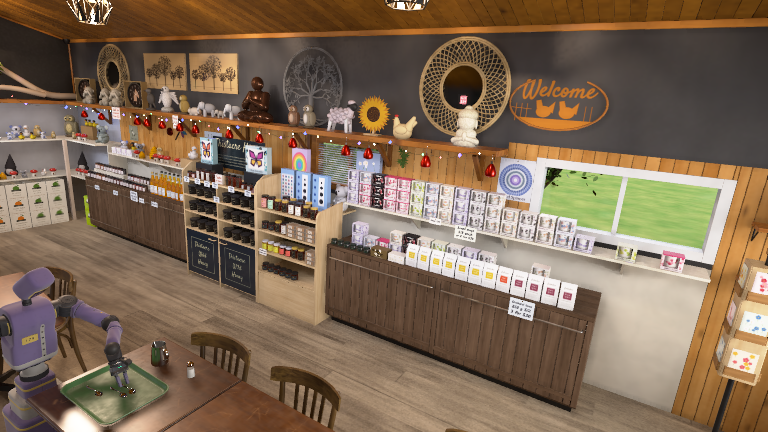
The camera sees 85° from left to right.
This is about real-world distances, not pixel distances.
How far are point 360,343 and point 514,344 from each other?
1414mm

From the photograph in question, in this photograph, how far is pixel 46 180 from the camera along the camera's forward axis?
6515 mm

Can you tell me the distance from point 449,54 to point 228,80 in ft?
9.333

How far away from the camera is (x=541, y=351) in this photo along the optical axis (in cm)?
316.8

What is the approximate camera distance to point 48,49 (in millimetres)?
6629

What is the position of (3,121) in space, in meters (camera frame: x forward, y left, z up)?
(6.320, 5.704, 1.417)

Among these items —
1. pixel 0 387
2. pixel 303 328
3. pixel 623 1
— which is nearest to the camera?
pixel 623 1

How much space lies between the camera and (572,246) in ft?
10.742

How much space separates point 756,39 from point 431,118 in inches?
88.51

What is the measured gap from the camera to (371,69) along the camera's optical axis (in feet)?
13.385

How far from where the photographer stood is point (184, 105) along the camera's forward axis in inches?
208.53

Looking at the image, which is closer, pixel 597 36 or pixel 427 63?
pixel 597 36

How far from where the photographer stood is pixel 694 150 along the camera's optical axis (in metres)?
2.901

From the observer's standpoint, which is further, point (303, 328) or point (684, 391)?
point (303, 328)

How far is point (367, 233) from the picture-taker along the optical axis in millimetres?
4092

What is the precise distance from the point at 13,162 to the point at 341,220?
18.539 feet

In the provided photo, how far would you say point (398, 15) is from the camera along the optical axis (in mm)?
3555

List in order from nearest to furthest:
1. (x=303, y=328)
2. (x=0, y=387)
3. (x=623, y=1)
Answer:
(x=623, y=1) → (x=0, y=387) → (x=303, y=328)

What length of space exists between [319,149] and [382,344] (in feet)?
7.126

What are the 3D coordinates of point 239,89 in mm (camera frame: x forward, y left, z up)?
(5056, 1733, 1517)

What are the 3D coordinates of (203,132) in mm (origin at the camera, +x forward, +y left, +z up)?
(5532, 2368, 1096)

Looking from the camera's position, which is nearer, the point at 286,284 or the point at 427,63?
the point at 427,63

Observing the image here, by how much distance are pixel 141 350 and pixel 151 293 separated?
252.6 cm
